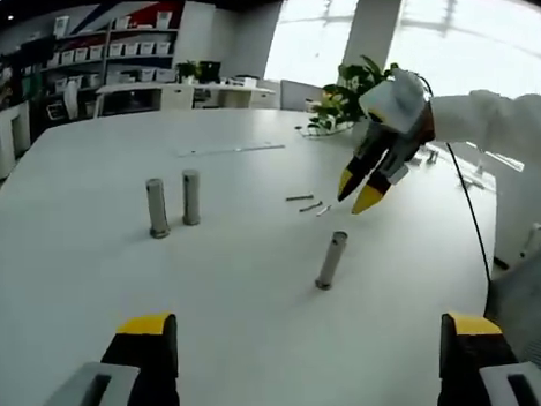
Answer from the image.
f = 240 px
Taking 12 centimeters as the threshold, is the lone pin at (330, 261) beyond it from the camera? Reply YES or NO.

YES

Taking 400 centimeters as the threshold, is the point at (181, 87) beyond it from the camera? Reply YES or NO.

NO

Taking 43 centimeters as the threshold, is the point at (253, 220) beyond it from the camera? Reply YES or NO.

NO

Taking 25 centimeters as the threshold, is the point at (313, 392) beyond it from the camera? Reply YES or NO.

NO

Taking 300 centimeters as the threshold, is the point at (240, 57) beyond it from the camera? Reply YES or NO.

YES

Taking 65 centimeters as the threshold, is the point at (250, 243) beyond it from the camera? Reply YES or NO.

NO

